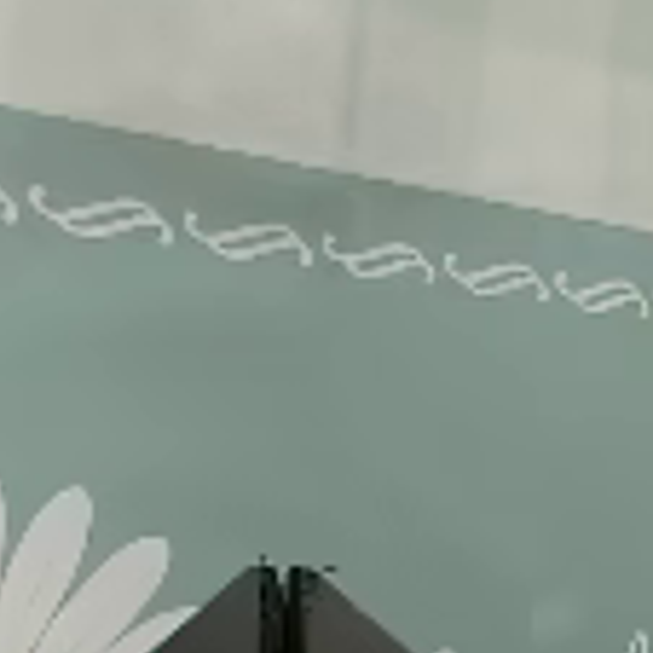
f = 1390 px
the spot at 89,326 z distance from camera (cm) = 29
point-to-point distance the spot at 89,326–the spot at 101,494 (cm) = 4
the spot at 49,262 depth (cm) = 28
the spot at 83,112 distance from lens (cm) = 29
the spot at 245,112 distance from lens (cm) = 31
